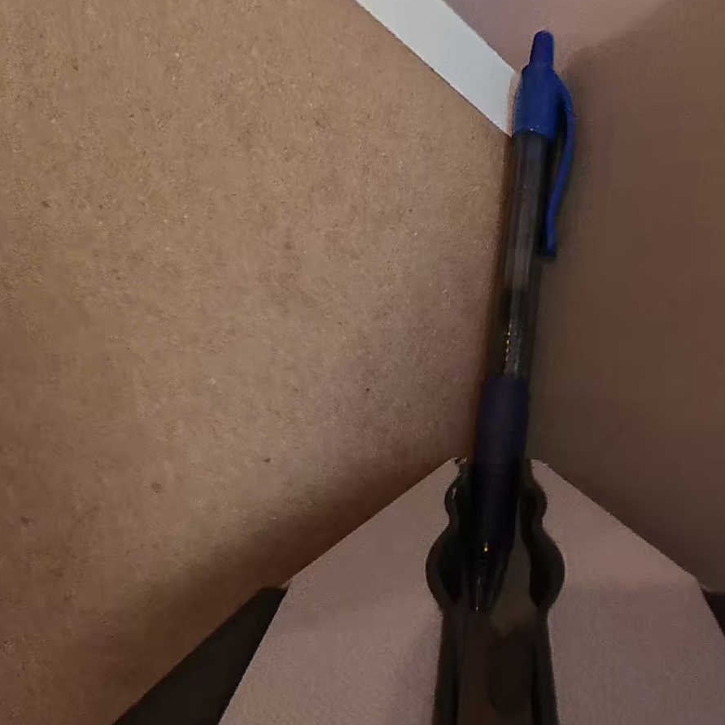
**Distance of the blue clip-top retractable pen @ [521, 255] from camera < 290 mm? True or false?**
True.

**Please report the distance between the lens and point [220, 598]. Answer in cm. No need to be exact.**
Approximately 11 cm.

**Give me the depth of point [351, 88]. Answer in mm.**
Approximately 141 mm.

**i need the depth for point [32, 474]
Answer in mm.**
Approximately 96 mm.

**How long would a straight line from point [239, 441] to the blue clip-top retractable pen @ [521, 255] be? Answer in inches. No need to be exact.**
Approximately 3 in.

